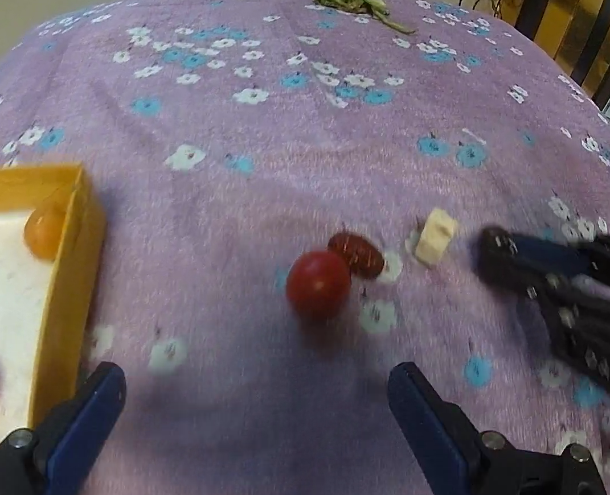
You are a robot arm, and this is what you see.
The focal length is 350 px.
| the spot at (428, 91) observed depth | 289 millimeters |
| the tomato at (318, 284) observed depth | 148 millimeters |
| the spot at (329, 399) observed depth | 145 millimeters |
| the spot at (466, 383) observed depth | 154 millimeters |
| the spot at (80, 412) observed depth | 70 millimeters |
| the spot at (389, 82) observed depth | 289 millimeters |
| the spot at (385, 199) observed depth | 207 millimeters |
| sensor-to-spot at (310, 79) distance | 270 millimeters |
